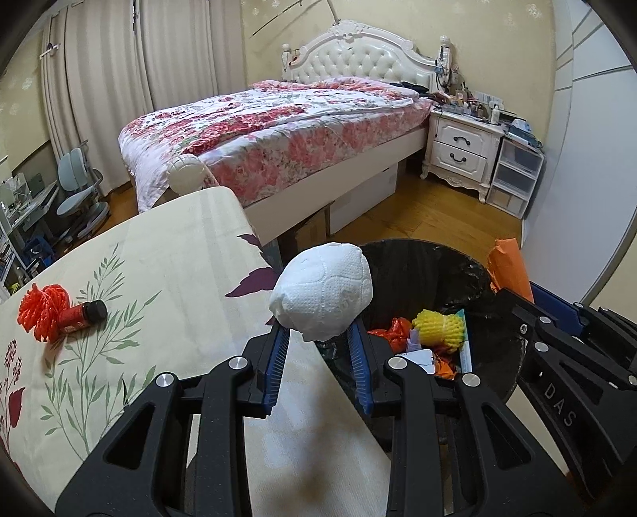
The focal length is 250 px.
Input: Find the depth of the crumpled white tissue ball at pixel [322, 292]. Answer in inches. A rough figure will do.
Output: That's 4 in.
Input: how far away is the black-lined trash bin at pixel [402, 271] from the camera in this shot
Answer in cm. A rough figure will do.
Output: I'd estimate 33 cm.
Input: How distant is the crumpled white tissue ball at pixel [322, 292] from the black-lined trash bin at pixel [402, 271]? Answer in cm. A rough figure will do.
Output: That's roughly 27 cm.
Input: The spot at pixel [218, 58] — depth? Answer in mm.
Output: Roughly 2040 mm from the viewpoint.
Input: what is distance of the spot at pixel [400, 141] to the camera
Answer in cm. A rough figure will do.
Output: It's 125 cm away.
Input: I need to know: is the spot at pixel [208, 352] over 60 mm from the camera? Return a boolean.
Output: true
